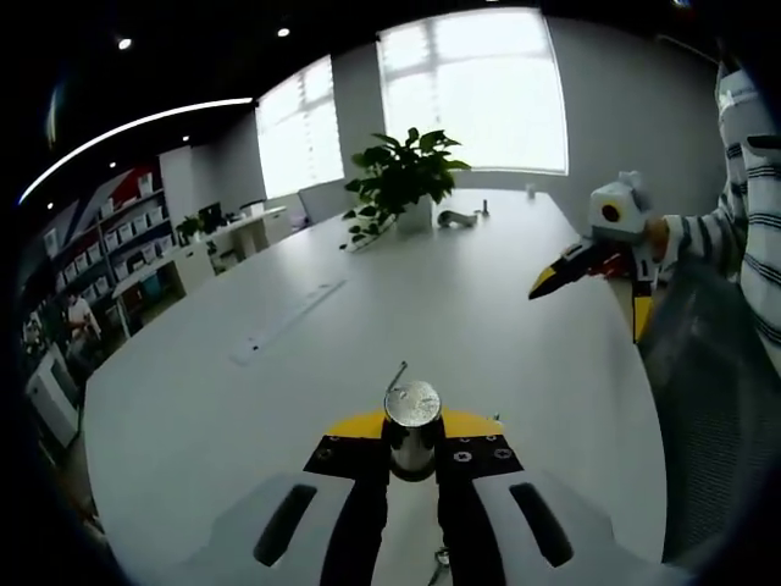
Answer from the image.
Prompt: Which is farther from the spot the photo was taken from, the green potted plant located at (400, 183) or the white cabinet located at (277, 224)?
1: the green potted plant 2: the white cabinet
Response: 2

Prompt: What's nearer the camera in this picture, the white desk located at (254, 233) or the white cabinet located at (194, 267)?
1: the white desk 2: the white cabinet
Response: 2

